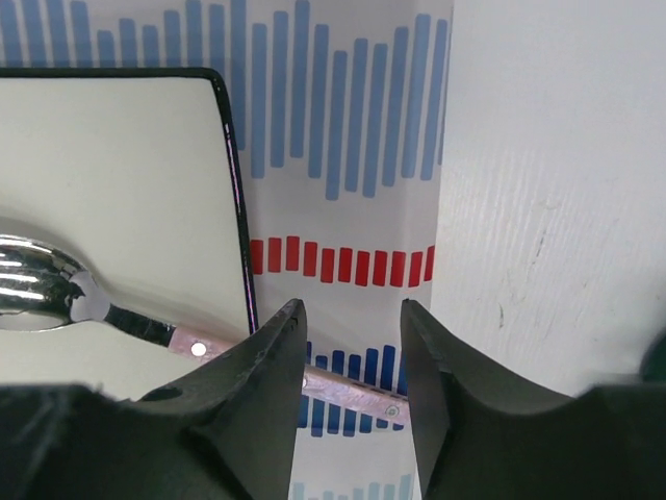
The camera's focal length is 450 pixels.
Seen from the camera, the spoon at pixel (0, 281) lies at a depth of 0.182 metres.
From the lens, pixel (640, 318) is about 0.240 metres away.
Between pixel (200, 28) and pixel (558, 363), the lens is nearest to pixel (200, 28).
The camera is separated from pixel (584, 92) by 0.199 metres.
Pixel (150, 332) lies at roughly 0.202 metres from the camera.
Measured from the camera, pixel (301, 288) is 0.215 metres away.
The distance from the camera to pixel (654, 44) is 0.195 metres.
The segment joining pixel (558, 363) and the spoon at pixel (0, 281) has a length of 0.269 metres.
